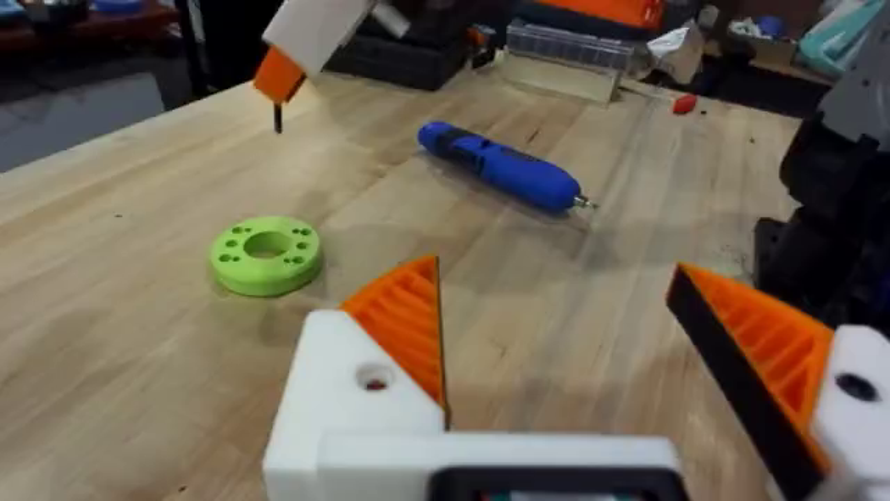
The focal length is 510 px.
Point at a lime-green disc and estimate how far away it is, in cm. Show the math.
Position in the image: (267, 249)
Endpoints: (210, 256), (320, 256)
Span in the image = 320 − 210 = 110 px
Physical span ≈ 8.7 cm
Distance = focal length × physical span / span in the image = 510 × 8.7 / 110 = 40.3 cm
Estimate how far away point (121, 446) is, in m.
0.298
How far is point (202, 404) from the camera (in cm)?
32.4
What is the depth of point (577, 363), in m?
0.375
